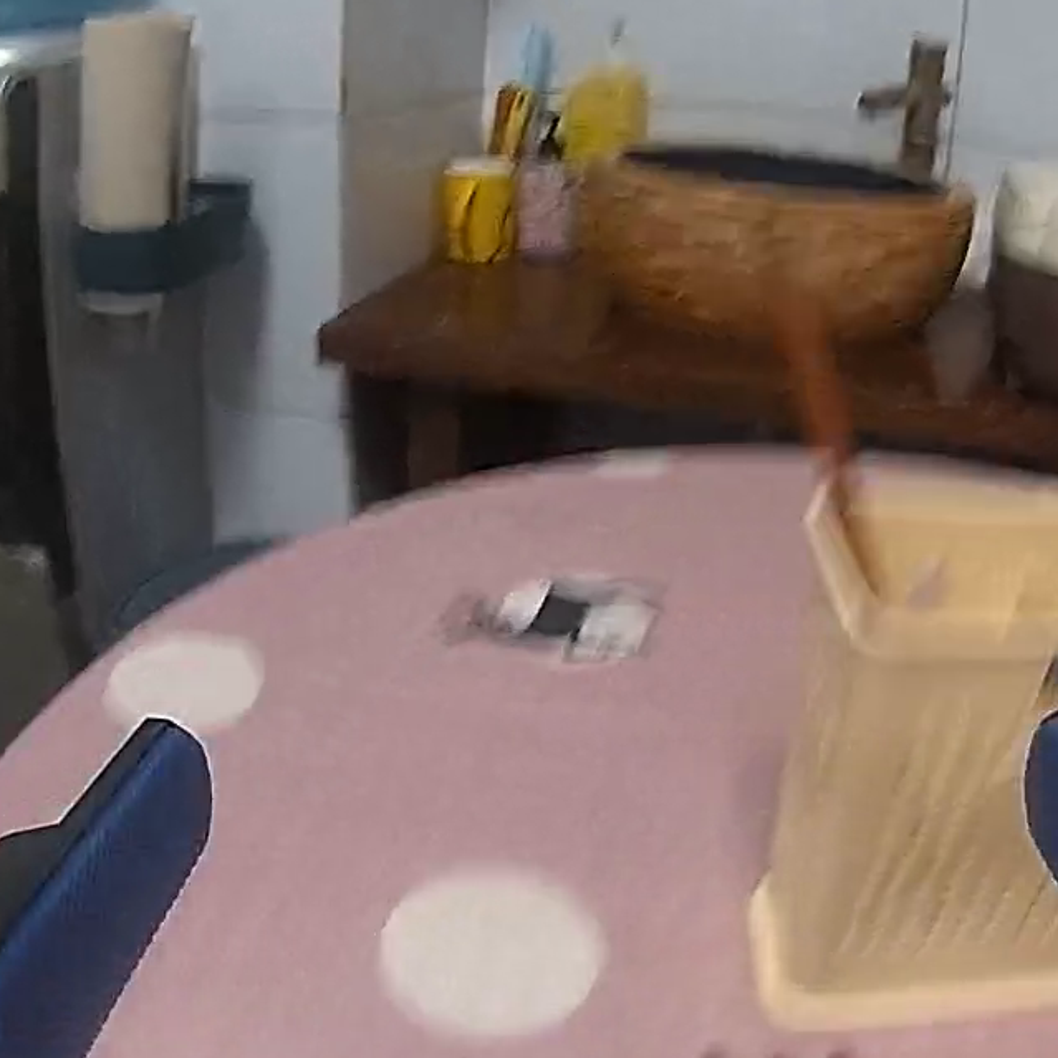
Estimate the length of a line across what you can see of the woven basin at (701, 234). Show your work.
Real size ≈ 35.7 cm
Edges: (582, 225), (958, 271)
Size in the image = √((958 - 582)² + (271 - 225)²) = 379 px
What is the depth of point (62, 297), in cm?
75.4
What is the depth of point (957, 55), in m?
1.141
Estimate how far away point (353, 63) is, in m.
0.899
